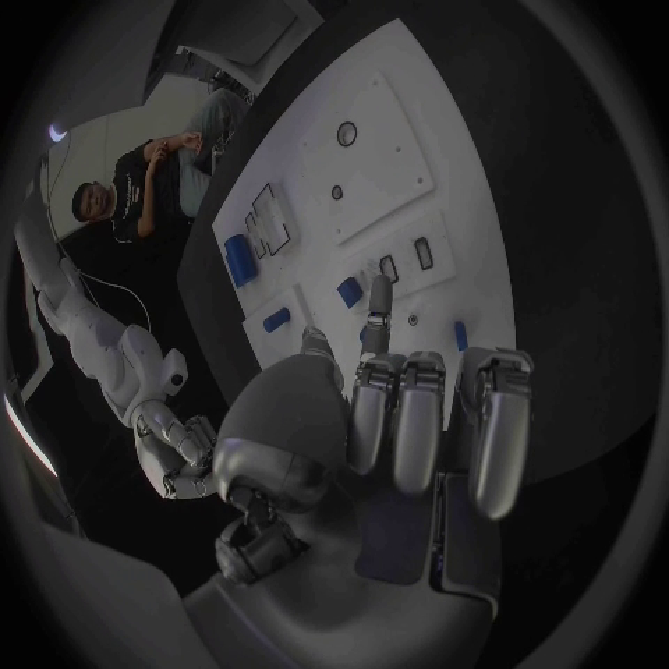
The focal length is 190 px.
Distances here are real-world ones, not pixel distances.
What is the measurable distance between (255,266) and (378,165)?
0.212 metres

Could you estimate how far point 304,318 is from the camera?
244mm

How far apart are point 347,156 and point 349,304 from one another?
12.0 centimetres

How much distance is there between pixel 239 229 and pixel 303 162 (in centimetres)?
15.0

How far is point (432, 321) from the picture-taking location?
0.181 m

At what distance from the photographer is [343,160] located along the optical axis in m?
0.158

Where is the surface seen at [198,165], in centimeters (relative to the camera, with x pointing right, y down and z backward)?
(-79.8, -77.5, -72.7)

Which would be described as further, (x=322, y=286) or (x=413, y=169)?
(x=322, y=286)

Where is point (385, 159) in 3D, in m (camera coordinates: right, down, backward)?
(0.043, -0.129, -0.141)

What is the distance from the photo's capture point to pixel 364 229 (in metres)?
0.181

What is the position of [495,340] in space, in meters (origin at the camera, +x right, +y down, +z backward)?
(0.161, 0.005, -0.153)

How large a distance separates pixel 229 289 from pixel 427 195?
0.353m

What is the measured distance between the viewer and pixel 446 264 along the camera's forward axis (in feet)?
0.490

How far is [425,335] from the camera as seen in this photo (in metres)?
0.189

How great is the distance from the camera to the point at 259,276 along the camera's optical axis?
0.897 ft

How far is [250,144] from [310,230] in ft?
0.535

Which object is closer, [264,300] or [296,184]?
[296,184]

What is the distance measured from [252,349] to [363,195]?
0.273m

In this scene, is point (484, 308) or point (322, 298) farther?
point (322, 298)

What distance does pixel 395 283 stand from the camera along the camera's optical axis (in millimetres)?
180

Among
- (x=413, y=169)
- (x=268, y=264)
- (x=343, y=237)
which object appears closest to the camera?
(x=413, y=169)

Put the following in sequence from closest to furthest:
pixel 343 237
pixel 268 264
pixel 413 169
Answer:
pixel 413 169, pixel 343 237, pixel 268 264

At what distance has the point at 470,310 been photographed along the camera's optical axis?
0.158 metres
